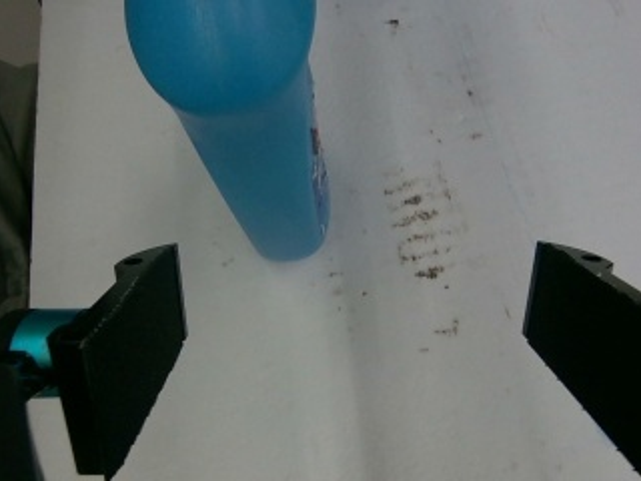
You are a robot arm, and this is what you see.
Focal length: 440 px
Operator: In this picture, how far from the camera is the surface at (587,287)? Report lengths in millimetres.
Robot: 84 mm.
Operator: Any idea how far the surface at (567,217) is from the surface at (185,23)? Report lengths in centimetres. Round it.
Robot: 24 cm.
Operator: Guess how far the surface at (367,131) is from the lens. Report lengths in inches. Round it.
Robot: 11 in.
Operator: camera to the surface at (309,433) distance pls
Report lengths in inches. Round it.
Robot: 9 in.
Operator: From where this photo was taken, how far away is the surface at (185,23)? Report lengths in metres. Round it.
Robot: 0.10 m.
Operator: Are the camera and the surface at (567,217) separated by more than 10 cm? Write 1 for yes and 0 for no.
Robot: 1
